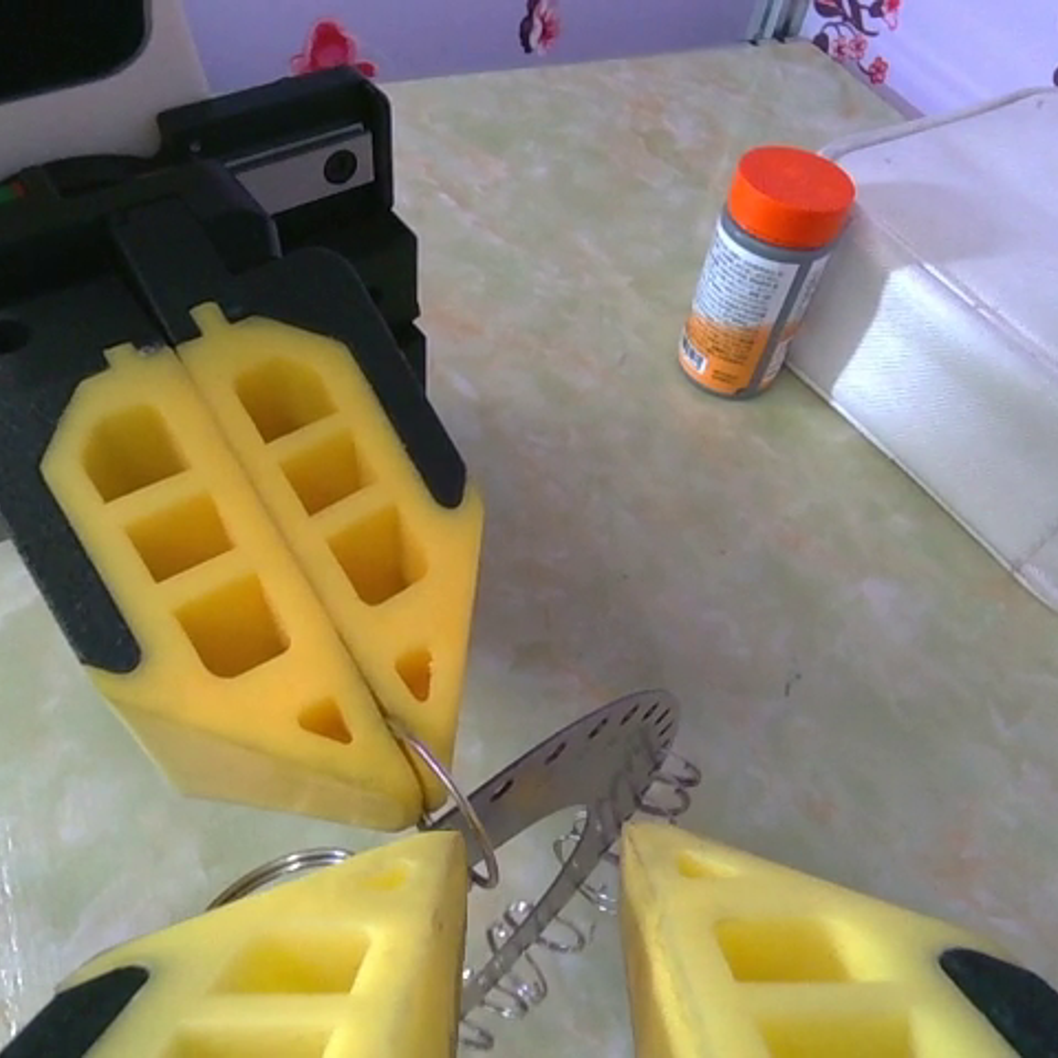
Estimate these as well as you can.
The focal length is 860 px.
How wide is the orange-capped bottle from the gripper's point of view in cm? Digits only.
=> 5.0
Please report the distance between the lens and the orange-capped bottle. [cm] Digits only.
=> 35.2
Longest side of the orange-capped bottle — how long in cm? Digits only.
=> 11.4
